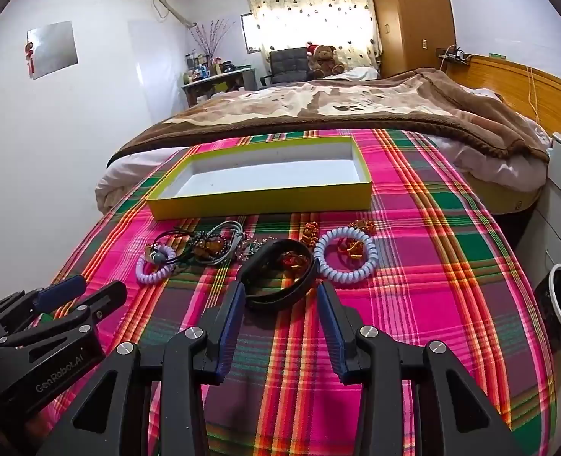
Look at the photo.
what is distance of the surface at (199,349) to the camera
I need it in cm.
about 7.1 centimeters
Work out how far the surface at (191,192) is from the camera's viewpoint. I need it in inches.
about 13.2 inches
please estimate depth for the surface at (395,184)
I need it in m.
about 0.270 meters
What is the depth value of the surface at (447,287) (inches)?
about 6.0 inches
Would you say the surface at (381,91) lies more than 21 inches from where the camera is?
yep
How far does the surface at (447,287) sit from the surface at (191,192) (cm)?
about 34.2 centimeters
